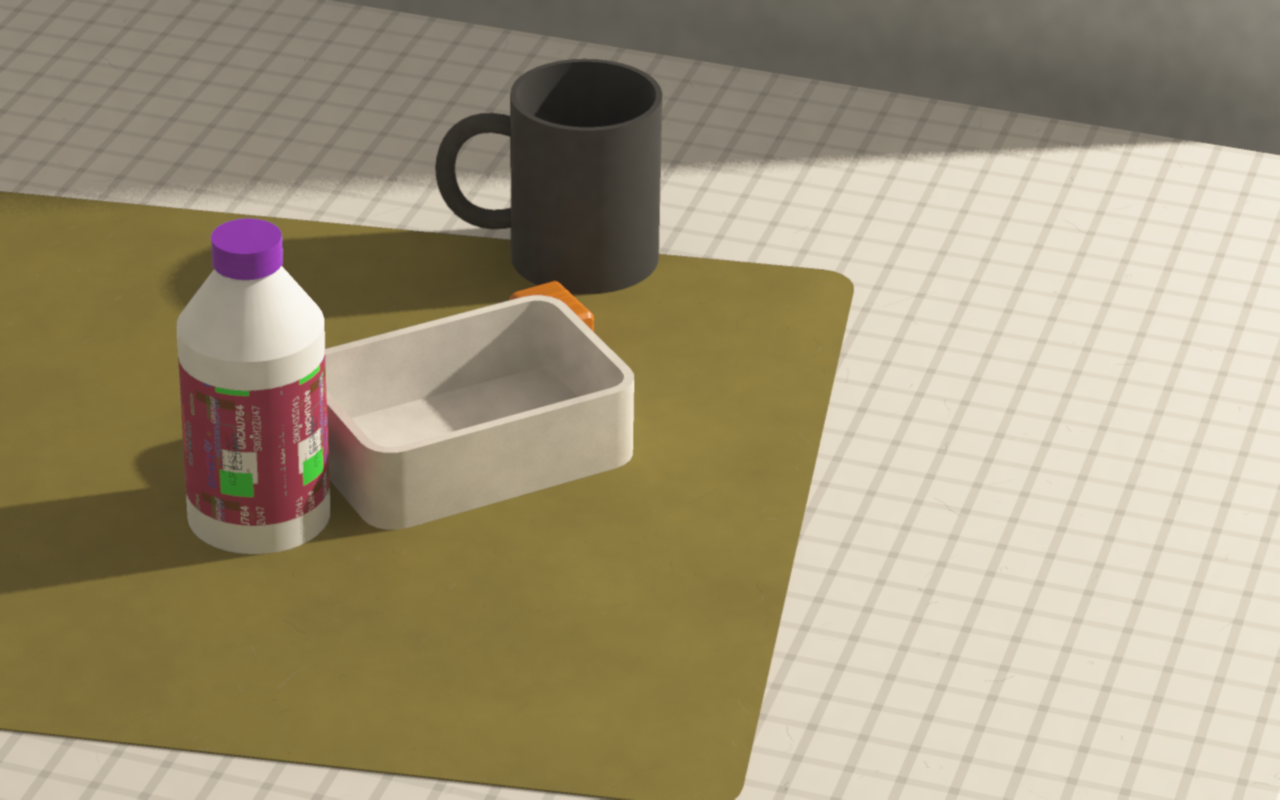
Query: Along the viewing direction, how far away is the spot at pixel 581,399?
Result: roughly 1.72 m
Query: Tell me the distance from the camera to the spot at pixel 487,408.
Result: roughly 1.79 m
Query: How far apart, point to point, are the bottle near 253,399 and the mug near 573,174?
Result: roughly 0.26 m
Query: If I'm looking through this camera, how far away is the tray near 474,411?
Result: roughly 1.78 m
